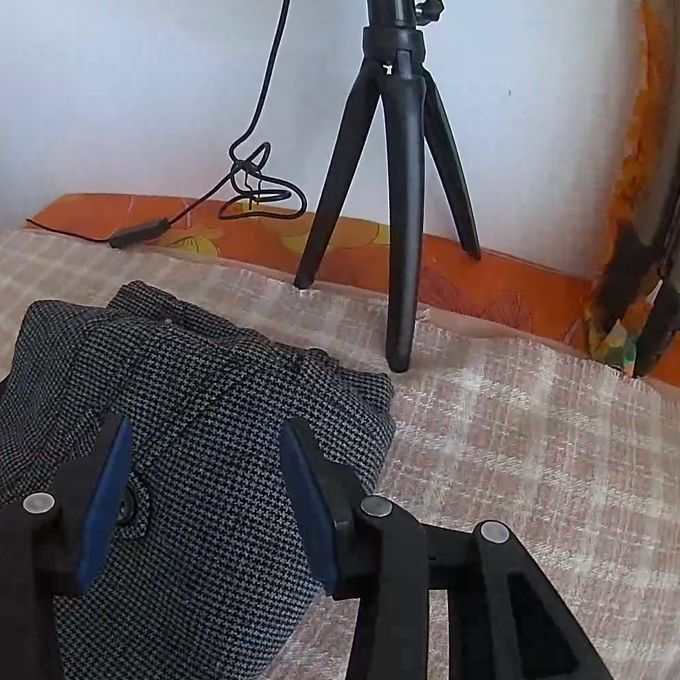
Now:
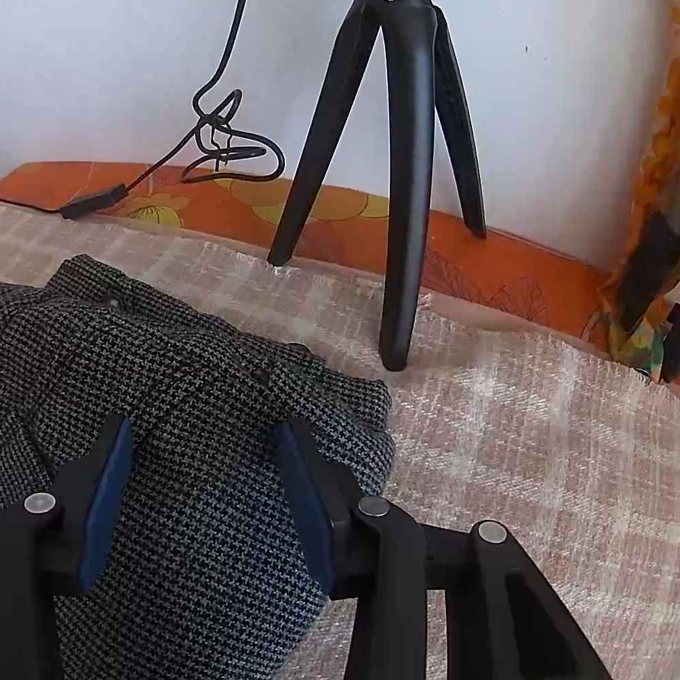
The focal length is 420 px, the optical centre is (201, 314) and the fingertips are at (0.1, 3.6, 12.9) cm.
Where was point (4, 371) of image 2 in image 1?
[83, 375]
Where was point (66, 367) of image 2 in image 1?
[136, 367]
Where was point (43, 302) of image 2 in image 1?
[115, 320]
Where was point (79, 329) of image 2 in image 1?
[148, 338]
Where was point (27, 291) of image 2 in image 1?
[100, 311]
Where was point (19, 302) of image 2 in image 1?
[95, 320]
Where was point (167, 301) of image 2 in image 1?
[212, 319]
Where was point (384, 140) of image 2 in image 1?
[385, 184]
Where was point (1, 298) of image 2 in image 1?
[79, 317]
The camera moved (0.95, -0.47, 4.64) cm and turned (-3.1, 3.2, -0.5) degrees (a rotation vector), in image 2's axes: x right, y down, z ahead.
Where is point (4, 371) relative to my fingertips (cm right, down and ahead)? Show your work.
In image 1: (83, 375)
Lens distortion: too large to triangulate
Estimated depth: about 14.5 cm
Right of the camera: about -7.5 cm
Down from the camera: about 2.1 cm
From the fingertips = (right, down, depth) - fingertips = (-7.5, 2.1, 14.5) - (0.1, 3.6, 12.9) = (-7.6, -1.5, 1.6) cm
Would closing now pinch that exact spot? no
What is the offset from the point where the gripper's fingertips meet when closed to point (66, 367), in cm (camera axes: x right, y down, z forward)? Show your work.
In image 1: (136, 367)
Lens distortion: too large to triangulate
Estimated depth: about 13.5 cm
Right of the camera: about -4.6 cm
Down from the camera: about 1.8 cm
From the fingertips = (right, down, depth) - fingertips = (-4.6, 1.8, 13.5) - (0.1, 3.6, 12.9) = (-4.7, -1.8, 0.6) cm
Would closing now pinch that exact spot? maybe
